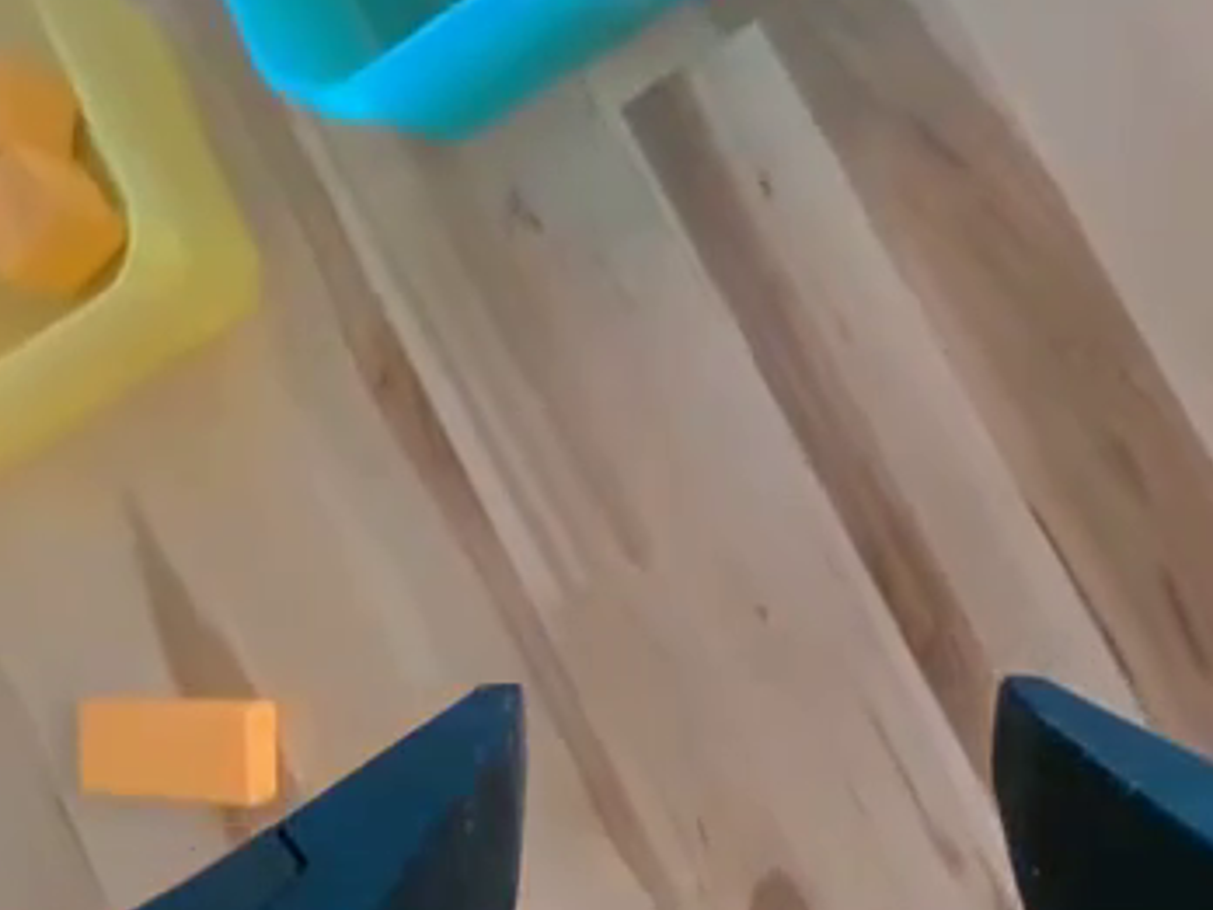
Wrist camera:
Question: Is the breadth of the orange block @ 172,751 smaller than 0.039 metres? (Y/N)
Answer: Y.

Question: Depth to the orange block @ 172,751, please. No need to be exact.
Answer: 0.34 metres.

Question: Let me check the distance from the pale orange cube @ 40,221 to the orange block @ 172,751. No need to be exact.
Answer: 0.16 metres.

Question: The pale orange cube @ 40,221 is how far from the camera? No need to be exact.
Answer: 0.33 metres.

